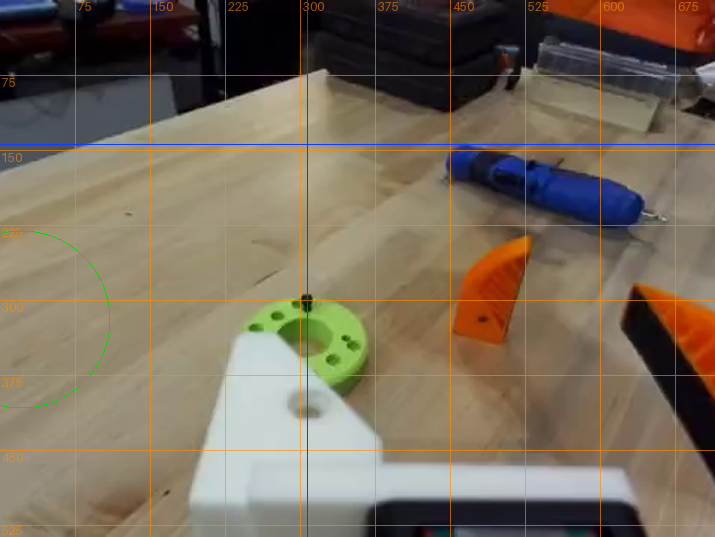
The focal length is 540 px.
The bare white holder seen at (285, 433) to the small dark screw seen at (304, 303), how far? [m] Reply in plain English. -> Best guess: 0.291 m.
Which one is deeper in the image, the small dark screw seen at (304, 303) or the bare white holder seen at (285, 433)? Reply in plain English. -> That's the small dark screw.
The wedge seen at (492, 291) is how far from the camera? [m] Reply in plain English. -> I'd estimate 0.383 m.
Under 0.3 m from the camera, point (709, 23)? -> No
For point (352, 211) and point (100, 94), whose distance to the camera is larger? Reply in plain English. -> My answer is point (100, 94).
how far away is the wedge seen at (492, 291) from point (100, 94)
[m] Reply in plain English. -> 1.440 m
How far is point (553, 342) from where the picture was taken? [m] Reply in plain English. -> Estimated at 0.415 m.
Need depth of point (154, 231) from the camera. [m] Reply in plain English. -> The camera is 0.500 m from point (154, 231).
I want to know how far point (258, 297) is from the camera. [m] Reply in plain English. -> Approximately 0.437 m.
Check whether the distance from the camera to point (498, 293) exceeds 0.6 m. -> No
